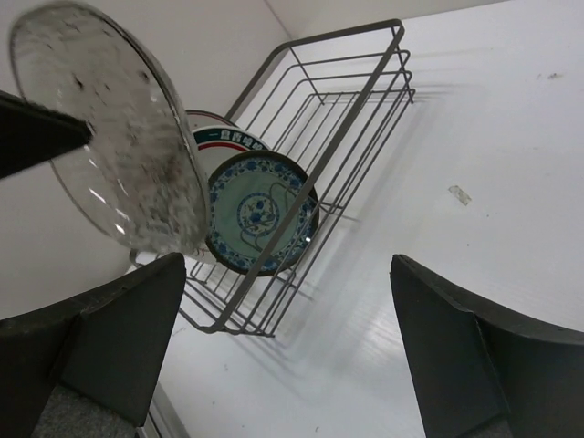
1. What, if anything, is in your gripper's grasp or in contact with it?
The gripper appears to be holding a clear-looking round plate.
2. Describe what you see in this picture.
A wire rack with several plates in it stands on a white surface, while a blurry, clear-looking plate is held close to the camera between dark gripper parts.
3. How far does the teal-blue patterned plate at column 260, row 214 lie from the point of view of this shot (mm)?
It's roughly 438 mm from the lens.
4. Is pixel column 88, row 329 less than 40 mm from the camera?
no
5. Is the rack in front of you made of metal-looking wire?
Yes, it is.
